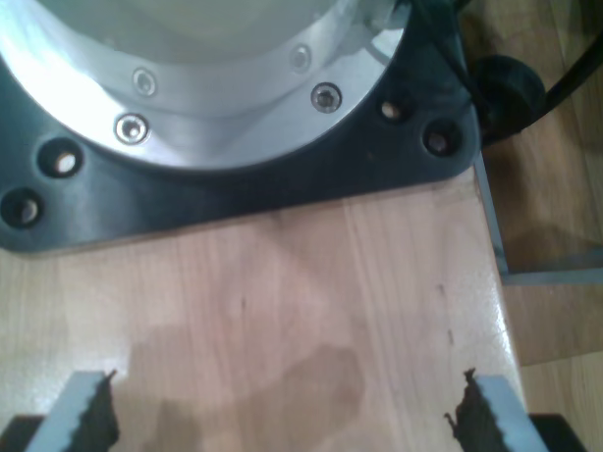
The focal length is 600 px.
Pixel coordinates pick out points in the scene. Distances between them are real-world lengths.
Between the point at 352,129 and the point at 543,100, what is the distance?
62 millimetres

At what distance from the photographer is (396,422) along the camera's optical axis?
0.18m

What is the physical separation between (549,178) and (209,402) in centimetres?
106.2

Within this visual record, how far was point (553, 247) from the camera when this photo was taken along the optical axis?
3.619 feet

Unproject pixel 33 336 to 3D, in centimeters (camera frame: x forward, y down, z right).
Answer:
(17.7, 3.2, -7.8)

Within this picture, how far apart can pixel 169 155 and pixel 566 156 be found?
1.09 metres

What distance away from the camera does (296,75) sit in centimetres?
17.2

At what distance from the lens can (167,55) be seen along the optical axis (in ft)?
0.54

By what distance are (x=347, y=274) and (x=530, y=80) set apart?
3.27 inches

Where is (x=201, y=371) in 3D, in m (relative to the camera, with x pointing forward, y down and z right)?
(0.180, 0.044, -0.030)

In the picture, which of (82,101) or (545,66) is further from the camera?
(545,66)

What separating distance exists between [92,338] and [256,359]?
0.05 metres

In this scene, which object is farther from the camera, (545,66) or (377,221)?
(545,66)

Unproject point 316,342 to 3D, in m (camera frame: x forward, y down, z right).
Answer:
(0.185, 0.036, 0.005)

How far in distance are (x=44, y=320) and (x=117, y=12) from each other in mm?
90

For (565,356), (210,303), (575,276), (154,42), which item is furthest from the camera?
(565,356)

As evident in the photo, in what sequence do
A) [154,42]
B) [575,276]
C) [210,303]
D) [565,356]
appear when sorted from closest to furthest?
[154,42], [210,303], [575,276], [565,356]

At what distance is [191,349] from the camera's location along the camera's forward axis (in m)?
0.18

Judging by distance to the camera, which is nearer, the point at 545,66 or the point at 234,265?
the point at 234,265

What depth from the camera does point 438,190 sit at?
193 millimetres

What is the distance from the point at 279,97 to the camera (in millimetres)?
174

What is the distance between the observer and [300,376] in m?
0.18

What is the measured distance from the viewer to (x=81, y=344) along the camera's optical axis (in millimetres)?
178
